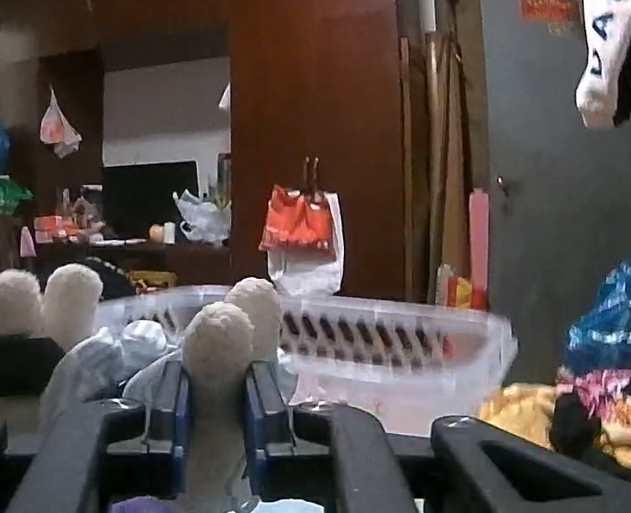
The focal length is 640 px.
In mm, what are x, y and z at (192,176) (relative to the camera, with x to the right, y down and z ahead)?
(-623, -403, 3195)

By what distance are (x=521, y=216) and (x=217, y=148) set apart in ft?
5.377

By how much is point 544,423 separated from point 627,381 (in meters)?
0.225

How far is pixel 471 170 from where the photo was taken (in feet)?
9.600

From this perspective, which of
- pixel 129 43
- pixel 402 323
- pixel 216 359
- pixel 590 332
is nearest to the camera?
pixel 216 359

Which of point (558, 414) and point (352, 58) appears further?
point (352, 58)

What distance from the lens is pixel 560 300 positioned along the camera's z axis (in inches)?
107.45

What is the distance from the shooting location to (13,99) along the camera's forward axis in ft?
10.706

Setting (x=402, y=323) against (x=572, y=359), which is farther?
(x=572, y=359)

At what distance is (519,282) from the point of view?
2.777 m

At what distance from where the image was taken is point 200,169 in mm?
3440

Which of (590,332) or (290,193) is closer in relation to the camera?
(590,332)

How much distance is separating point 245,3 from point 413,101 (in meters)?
0.878

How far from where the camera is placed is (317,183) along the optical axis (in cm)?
272.6

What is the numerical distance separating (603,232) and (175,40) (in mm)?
2249

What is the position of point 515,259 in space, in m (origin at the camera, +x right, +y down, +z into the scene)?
(0.898, 0.020, 2.778)

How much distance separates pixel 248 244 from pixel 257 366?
107.52 inches

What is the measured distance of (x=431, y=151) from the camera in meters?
2.872

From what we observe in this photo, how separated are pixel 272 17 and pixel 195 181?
3.060 ft

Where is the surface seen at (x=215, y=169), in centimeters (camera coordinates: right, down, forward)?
(-53.9, -46.7, 342.0)

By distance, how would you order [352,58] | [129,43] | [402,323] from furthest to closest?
[129,43]
[352,58]
[402,323]

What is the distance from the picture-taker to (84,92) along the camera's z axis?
349.2 cm

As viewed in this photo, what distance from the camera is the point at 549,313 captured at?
8.995ft
